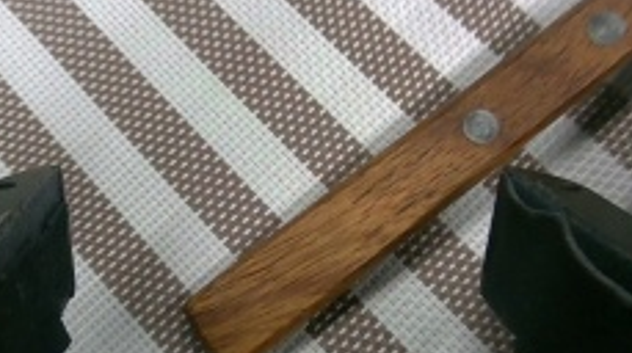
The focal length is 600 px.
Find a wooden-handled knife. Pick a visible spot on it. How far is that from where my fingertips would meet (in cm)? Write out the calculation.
Where the fingertips would meet: at (267, 203), depth: about 10.8 cm
Wooden-handled knife: at (307, 263), depth: about 10.8 cm
Ahead = object depth - fingertip depth = 10.8 - 10.8 = 0.0 cm
Right of the fingertips: about 0.7 cm
Down from the fingertips: about 1.1 cm
Distance = sqrt(ahead^2 + right^2 + down^2) = sqrt(0.0^2 + 0.7^2 + 1.1^2) = 1.3 cm
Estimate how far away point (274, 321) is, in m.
0.106
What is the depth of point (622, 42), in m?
0.113
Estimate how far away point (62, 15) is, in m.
0.133
